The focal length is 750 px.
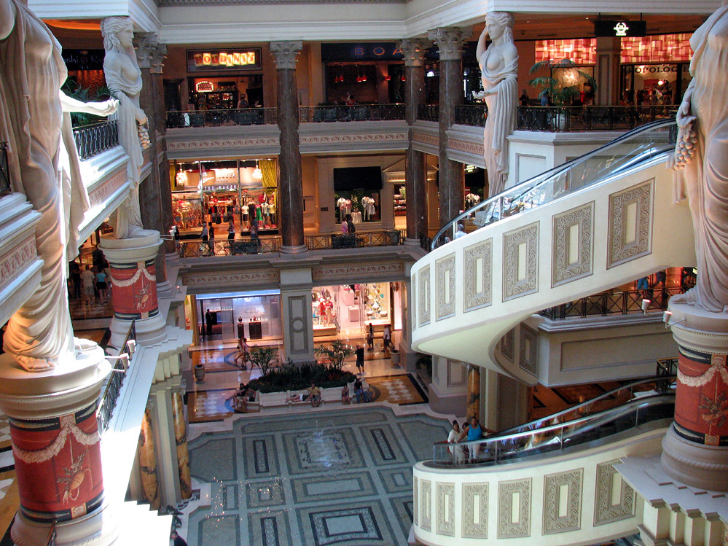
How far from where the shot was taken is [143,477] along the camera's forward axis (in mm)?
12234

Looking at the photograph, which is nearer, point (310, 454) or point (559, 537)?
point (559, 537)

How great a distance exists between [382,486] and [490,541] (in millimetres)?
4216

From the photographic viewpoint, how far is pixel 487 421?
572 inches

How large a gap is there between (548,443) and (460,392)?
24.0ft

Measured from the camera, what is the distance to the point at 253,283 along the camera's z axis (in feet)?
62.5

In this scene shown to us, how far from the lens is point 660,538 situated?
24.1 feet

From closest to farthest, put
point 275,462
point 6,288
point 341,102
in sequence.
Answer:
point 6,288, point 275,462, point 341,102

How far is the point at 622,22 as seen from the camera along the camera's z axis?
12.4m

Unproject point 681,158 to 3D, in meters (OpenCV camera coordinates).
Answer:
(3.09, -1.11, 7.30)

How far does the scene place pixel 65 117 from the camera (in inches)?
234

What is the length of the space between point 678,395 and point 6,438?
9.14m

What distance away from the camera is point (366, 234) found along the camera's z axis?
20.2m

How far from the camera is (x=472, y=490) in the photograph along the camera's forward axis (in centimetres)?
991

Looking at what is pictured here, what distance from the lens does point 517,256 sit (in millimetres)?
9164

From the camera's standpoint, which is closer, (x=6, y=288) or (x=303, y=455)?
(x=6, y=288)

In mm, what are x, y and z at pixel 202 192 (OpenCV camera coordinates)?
(-4399, -2180, 20438)

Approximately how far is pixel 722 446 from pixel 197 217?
15789mm

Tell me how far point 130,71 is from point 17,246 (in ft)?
25.2

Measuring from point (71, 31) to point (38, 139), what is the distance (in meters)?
14.8

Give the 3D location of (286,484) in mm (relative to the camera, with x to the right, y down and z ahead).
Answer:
(-1445, 3917, 13930)

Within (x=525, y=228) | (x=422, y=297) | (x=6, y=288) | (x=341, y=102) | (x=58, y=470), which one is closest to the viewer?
(x=6, y=288)

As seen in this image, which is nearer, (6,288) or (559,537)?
(6,288)
